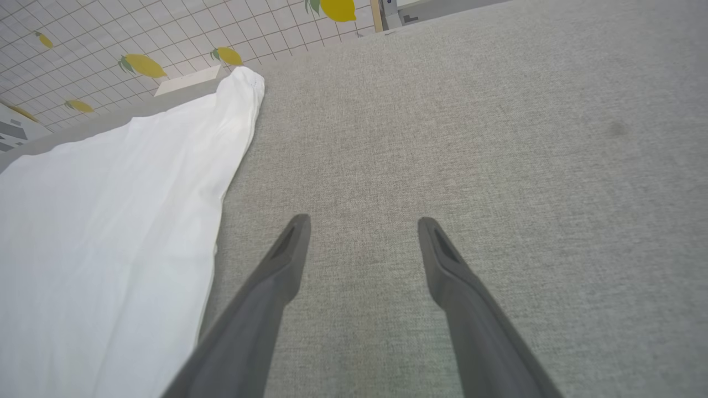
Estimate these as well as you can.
The z-distance from the camera to pixel (484, 375) is 6.0 cm.
Pixel (74, 199) lies at roughly 24.1 cm from the camera.
The lemon-patterned tiled wall near (138, 44) has a depth from the camera of 73.0 cm.
By my estimate, pixel (574, 265) is 12.3 cm from the camera.
The distance between the lens and pixel (151, 150) is 24.8 cm.
